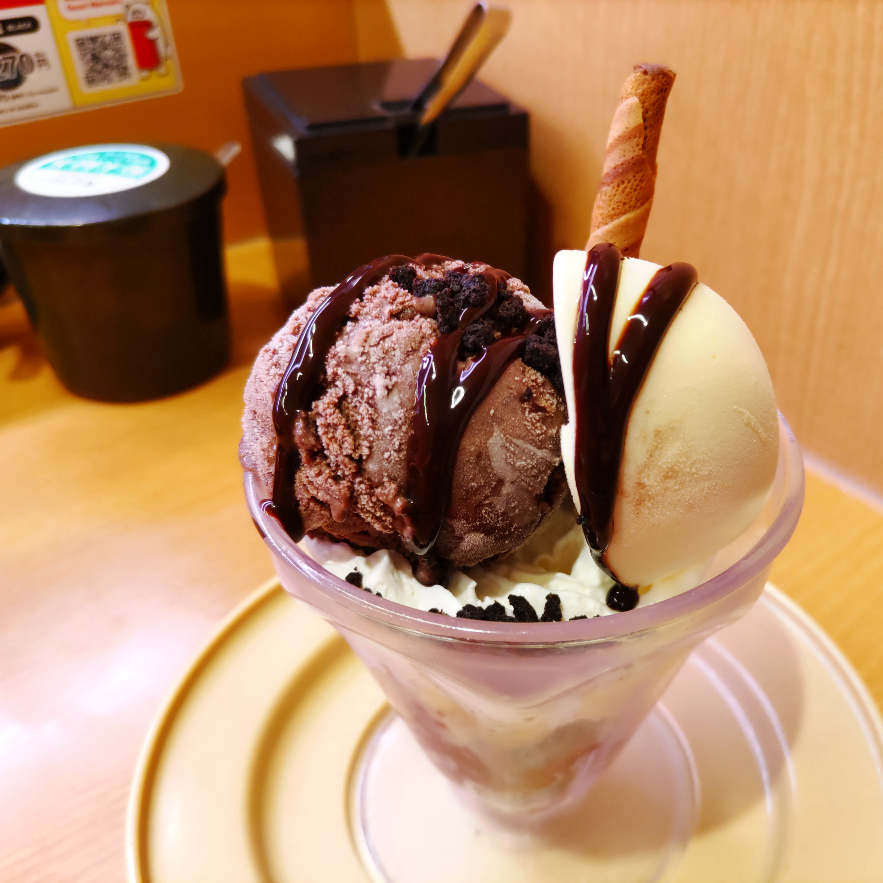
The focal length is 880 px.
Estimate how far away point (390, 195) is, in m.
0.310
